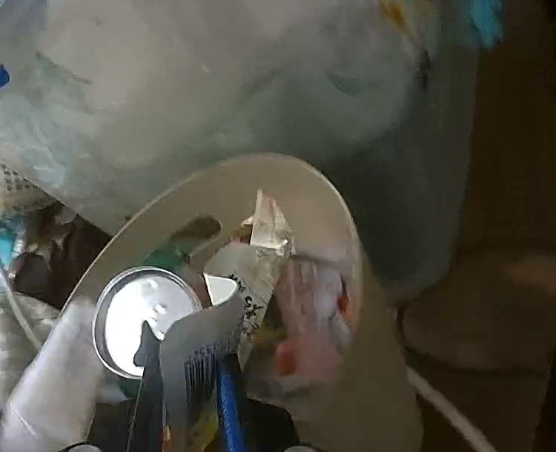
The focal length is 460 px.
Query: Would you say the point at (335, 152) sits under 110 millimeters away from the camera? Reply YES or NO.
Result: NO.
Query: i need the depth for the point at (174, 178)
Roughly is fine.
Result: 316 millimeters.
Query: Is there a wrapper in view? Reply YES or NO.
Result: YES.
